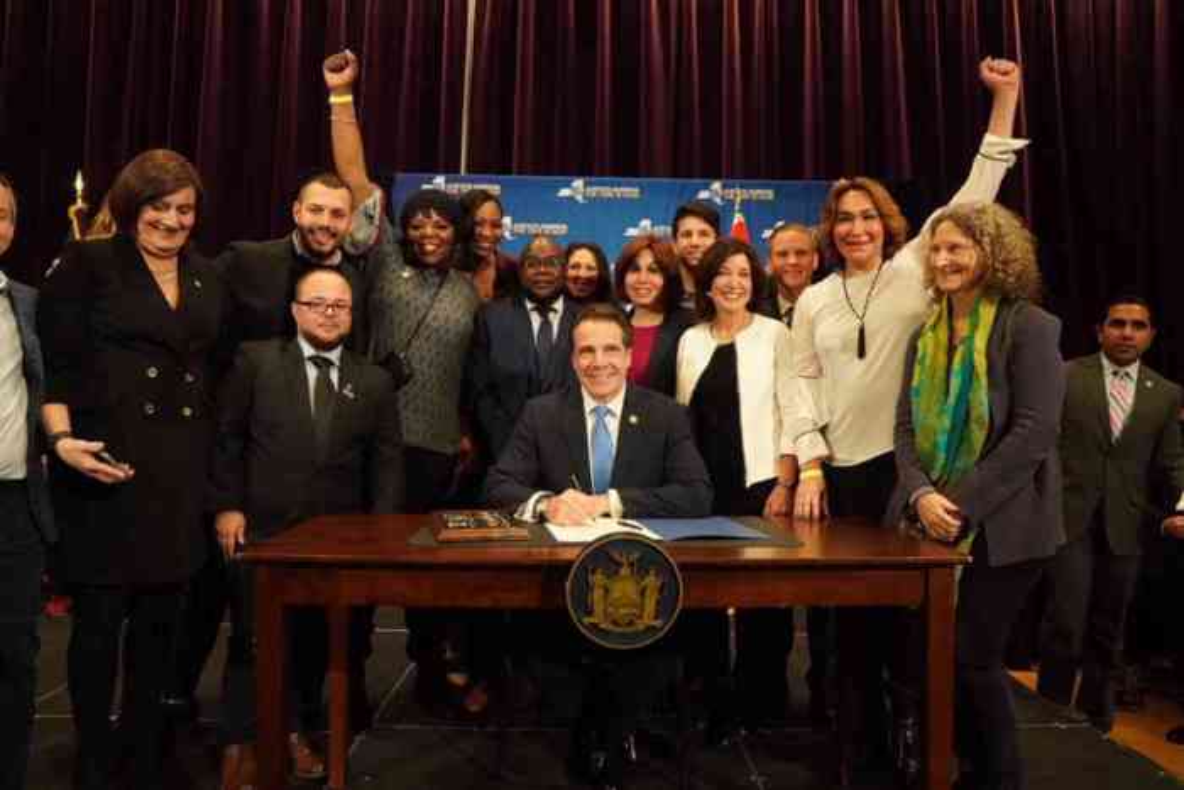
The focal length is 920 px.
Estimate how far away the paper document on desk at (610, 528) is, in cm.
226.9
